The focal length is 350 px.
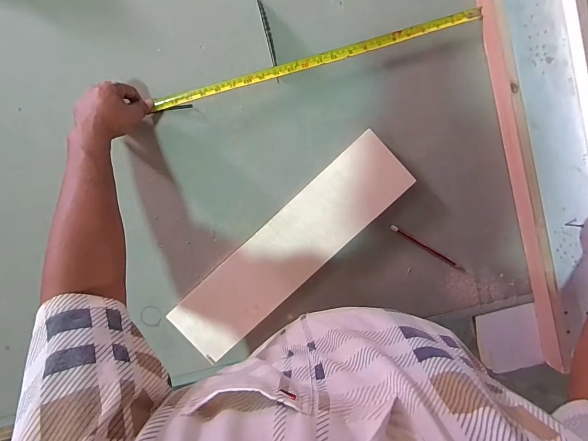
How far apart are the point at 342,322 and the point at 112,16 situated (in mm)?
618

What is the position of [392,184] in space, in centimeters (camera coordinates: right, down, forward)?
(16.9, -6.2, 60.4)

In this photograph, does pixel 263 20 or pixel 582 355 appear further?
pixel 263 20

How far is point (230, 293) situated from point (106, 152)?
305mm

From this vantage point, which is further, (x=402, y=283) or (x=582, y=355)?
(x=402, y=283)

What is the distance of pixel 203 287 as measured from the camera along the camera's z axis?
62.6 centimetres

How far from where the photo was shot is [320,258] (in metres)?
0.620

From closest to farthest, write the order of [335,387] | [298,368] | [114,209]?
[335,387] < [298,368] < [114,209]

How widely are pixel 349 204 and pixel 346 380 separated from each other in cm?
32.5

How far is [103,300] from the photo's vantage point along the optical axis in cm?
36.0

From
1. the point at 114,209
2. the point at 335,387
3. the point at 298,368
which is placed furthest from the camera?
the point at 114,209

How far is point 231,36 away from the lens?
604 mm

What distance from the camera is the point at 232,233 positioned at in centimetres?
62.1

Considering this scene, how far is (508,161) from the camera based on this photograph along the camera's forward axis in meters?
0.611

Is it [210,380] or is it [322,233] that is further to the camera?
[322,233]

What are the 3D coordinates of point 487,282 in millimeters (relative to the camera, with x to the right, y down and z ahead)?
(352, 113, 639)

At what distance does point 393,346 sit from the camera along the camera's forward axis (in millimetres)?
383

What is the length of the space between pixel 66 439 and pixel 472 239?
2.085 feet

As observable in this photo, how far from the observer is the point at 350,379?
0.347 meters

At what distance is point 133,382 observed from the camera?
29.0 centimetres

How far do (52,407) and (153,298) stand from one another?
404 mm

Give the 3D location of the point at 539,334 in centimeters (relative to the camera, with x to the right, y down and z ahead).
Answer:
(45.3, 21.0, 64.7)

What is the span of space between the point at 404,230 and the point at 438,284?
11.5 cm
